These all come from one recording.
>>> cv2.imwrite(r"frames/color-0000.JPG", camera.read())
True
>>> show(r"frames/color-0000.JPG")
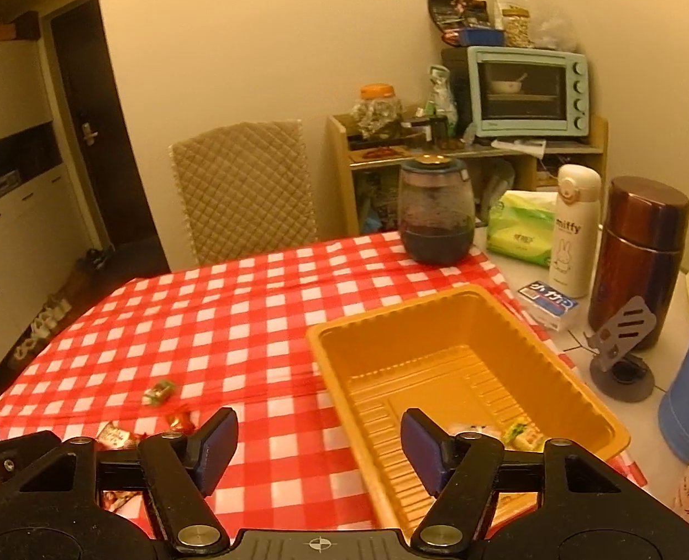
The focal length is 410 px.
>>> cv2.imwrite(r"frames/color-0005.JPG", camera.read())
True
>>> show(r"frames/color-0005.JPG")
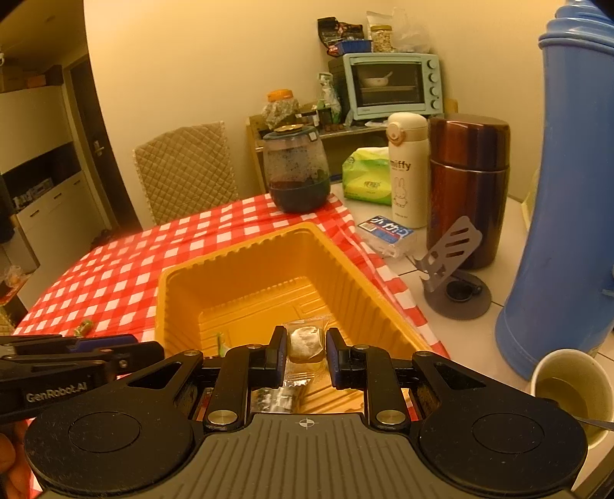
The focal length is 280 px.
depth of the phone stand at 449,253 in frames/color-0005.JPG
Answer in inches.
11.2in
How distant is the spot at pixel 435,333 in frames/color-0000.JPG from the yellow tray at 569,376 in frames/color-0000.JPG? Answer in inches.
6.9in
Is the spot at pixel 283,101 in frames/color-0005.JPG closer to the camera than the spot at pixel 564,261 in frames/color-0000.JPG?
No
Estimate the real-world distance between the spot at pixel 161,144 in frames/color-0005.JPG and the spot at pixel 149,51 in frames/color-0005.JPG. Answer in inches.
21.8in
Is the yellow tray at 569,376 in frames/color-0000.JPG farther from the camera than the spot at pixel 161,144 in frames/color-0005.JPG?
No
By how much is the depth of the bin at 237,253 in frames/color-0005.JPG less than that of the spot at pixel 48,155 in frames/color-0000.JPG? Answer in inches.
82.1in
